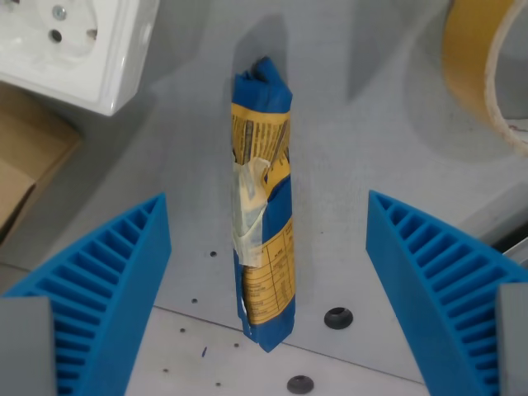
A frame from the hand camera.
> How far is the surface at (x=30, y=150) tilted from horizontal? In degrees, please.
88
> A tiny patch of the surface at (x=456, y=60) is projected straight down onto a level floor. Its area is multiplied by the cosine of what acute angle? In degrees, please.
89
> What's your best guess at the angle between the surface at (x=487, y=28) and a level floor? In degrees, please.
90
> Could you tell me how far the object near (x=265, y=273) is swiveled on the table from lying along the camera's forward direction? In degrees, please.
1
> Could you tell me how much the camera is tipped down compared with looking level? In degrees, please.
63
